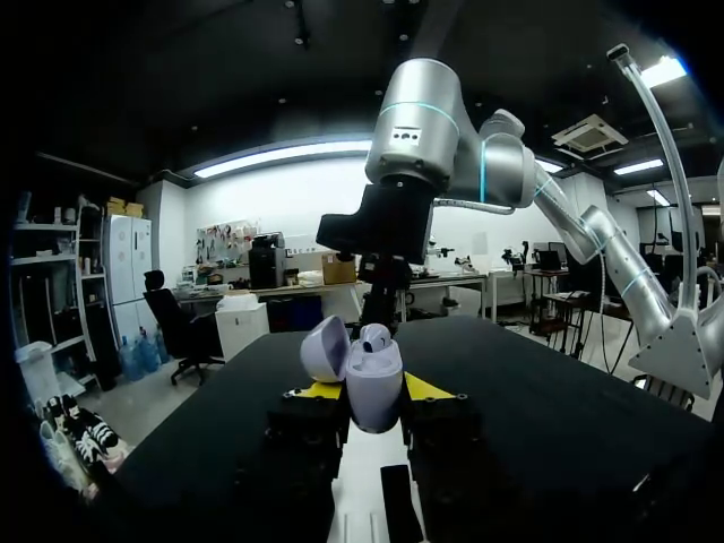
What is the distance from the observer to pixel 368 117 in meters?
2.626

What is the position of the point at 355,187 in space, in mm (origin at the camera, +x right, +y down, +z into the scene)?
(-316, -1347, 3088)

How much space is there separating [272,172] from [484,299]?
3.324 m

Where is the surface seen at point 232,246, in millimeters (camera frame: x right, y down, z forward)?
(-2088, -557, 2924)

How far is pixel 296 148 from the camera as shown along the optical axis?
2504 mm

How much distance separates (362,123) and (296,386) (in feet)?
10.847

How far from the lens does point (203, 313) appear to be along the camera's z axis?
2872 mm

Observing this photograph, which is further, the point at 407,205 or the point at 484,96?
the point at 484,96

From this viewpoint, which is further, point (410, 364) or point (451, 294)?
point (451, 294)

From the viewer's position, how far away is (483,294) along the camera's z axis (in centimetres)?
249.1

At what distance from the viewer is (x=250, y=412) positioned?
274mm

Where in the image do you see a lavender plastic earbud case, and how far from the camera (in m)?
(376, 388), 0.090 m

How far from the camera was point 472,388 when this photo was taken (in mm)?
321

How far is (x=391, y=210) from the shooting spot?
0.681 ft

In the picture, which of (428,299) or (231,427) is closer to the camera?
(231,427)

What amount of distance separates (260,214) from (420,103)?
11.044 feet

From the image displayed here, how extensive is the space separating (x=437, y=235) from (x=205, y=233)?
11.359ft

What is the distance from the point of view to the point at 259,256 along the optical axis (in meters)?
2.533
